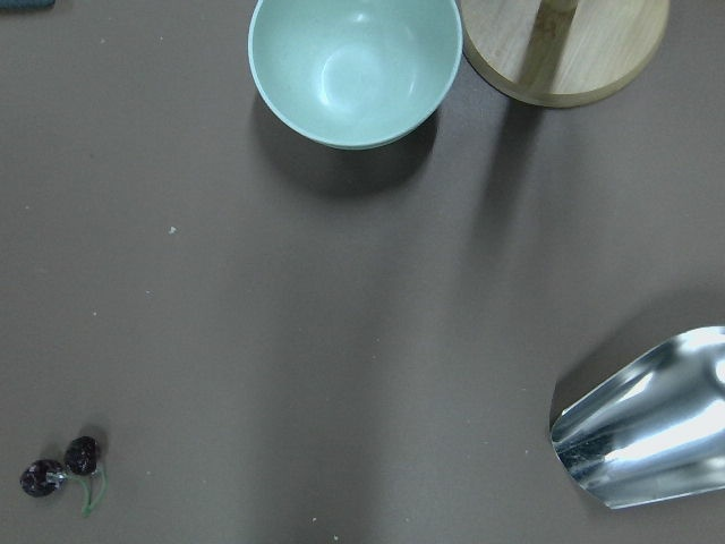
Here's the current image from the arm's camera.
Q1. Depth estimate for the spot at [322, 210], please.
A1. 38.1 centimetres

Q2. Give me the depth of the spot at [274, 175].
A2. 38.6 centimetres

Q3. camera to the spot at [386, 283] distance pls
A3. 37.4 centimetres

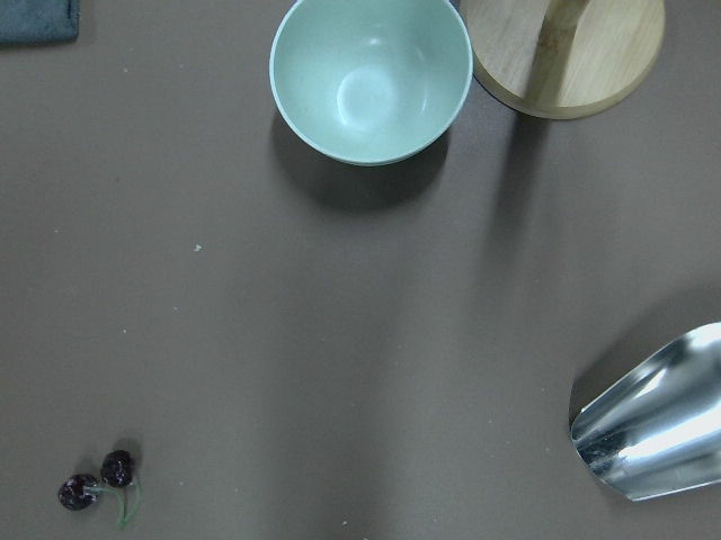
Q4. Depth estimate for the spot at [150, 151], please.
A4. 41.1 centimetres

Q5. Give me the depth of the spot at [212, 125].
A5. 41.0 centimetres

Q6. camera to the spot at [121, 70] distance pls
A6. 42.0 centimetres

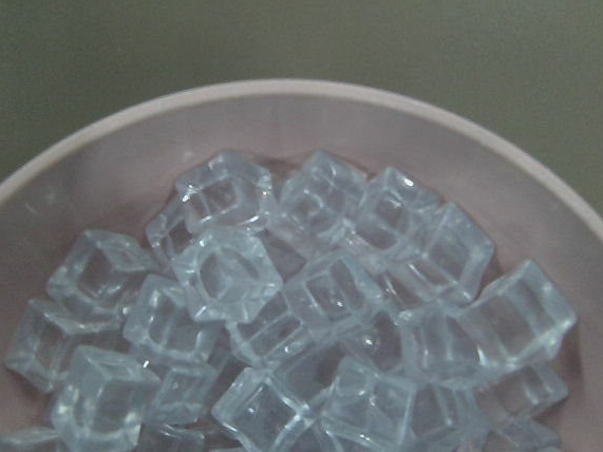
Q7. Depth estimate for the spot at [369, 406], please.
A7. 14.8 centimetres

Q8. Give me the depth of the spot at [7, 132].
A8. 20.6 centimetres

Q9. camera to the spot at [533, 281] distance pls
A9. 14.1 centimetres

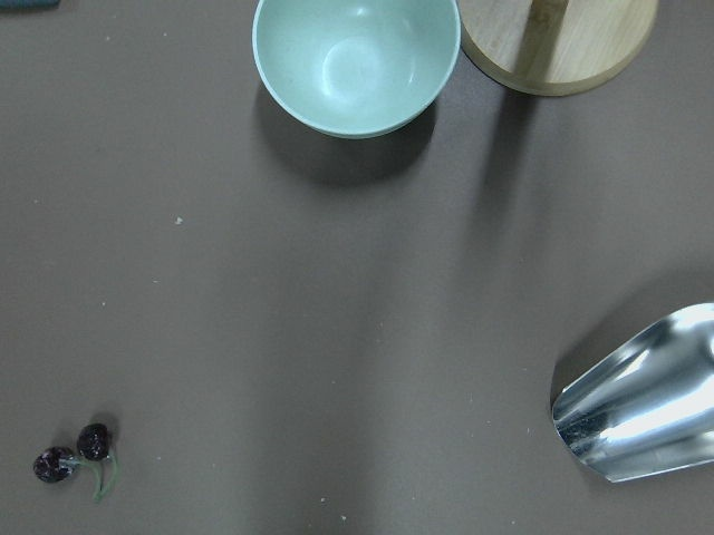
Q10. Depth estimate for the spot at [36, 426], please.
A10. 38.4 centimetres

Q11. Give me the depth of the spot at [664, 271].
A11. 36.7 centimetres

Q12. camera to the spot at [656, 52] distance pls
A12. 38.0 centimetres

